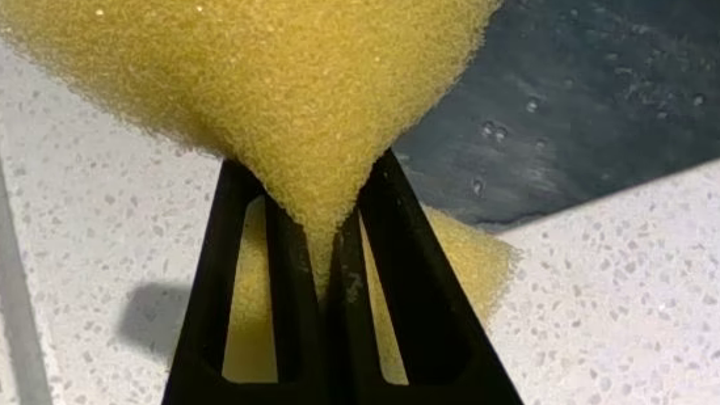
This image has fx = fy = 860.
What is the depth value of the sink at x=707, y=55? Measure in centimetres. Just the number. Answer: 60.3
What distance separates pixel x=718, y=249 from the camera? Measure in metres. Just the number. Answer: 0.349
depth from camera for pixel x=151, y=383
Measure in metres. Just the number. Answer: 0.314
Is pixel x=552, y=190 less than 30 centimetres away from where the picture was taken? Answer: no
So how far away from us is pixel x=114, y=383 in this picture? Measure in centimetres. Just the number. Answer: 31.3
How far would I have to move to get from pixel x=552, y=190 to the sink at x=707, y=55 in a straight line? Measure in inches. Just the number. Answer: 6.0
